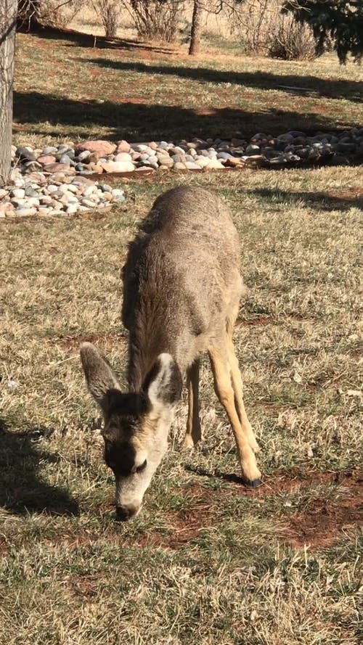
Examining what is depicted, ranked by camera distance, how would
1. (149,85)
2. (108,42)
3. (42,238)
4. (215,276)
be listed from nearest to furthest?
(215,276) < (42,238) < (149,85) < (108,42)

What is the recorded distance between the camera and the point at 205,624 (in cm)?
417

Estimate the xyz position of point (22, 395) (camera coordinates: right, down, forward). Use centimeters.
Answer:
(-124, 57, 696)

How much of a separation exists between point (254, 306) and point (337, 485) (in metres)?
3.72

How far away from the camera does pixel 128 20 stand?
4391 centimetres

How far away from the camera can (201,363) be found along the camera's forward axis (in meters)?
7.79

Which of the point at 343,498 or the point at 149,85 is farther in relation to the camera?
the point at 149,85

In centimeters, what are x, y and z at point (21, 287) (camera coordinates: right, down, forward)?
(-176, -38, 982)

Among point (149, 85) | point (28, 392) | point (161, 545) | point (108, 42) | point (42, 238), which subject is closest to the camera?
point (161, 545)

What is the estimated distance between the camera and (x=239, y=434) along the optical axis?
5.79m

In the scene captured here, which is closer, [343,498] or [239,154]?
[343,498]

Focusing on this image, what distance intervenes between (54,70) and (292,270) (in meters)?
21.2

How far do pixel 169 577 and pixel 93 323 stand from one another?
4.46 metres

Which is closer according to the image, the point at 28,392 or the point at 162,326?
the point at 162,326

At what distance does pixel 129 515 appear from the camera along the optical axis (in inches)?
190

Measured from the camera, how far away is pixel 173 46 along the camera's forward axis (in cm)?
3894

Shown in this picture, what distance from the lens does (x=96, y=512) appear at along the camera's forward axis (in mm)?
5344

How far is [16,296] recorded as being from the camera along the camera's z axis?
950cm

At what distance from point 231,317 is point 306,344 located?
1823mm

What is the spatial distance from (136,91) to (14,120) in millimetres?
6333

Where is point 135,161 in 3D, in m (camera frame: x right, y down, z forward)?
(-0.95, -3.32, 18.41)

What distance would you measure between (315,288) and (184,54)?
2851 cm

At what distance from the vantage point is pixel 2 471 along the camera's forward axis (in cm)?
587
